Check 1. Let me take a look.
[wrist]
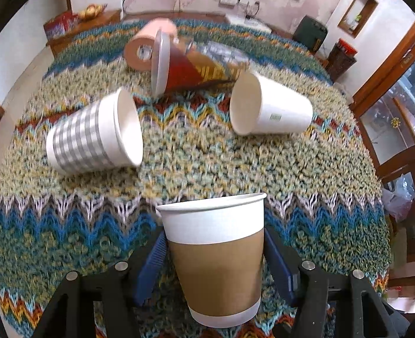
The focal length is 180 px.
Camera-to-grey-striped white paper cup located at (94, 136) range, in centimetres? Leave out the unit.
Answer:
11.6
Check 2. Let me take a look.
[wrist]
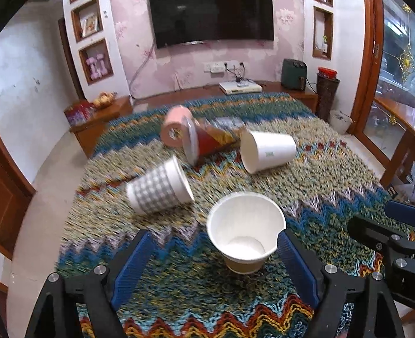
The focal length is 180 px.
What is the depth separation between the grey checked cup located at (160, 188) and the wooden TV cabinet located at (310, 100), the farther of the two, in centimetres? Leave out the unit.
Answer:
119.7
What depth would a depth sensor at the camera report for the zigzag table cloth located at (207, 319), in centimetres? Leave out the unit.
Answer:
15.3
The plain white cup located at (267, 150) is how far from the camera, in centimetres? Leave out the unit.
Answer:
27.3
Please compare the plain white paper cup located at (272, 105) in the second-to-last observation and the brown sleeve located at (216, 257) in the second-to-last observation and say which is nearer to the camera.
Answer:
brown sleeve
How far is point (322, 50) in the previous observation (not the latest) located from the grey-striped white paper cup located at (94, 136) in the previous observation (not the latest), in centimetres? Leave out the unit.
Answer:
194.5
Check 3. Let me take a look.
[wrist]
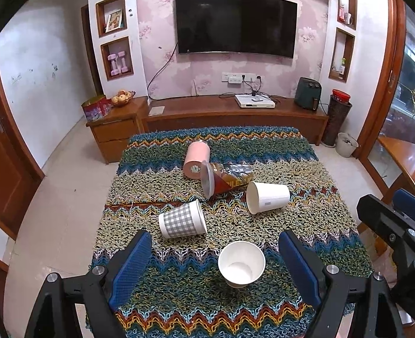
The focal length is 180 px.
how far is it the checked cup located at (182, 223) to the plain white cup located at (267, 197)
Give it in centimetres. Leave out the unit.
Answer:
17.9
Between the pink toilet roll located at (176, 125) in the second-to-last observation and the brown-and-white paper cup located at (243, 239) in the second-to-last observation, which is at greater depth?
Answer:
pink toilet roll
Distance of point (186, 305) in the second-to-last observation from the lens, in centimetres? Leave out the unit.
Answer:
16.7
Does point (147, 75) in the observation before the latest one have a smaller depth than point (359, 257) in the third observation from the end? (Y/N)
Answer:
N
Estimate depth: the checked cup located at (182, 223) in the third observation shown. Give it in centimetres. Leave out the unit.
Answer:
32.0
